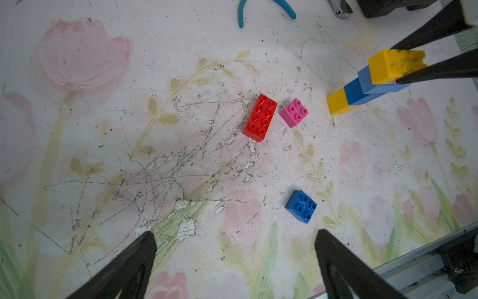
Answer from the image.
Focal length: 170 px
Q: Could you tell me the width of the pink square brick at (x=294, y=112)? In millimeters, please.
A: 37 mm.
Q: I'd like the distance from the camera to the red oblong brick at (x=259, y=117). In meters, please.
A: 0.249 m.
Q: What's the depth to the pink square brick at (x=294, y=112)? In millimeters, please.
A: 269 mm.
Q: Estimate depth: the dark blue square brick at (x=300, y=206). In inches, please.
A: 9.3 in.
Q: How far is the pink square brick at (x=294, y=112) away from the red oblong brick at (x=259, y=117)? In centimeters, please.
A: 6.2 cm.
